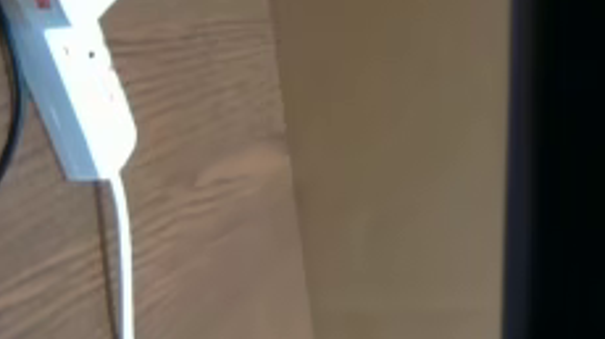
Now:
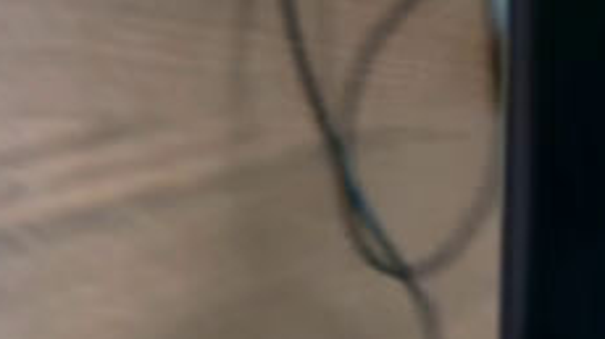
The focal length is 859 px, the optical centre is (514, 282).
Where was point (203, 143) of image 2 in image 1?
out of view
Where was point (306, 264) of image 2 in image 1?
out of view
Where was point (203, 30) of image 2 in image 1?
out of view
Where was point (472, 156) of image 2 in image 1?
out of view
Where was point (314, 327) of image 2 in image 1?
out of view
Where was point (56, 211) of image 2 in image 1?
out of view
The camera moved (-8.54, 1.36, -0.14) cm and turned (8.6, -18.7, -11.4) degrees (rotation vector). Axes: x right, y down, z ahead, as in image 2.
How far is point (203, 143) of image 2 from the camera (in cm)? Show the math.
Match in image 1: out of view, so can't triangulate
Depth by eye ≈ 32.7 cm
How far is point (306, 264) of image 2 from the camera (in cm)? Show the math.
Match in image 1: out of view, so can't triangulate
Depth by eye ≈ 39.4 cm
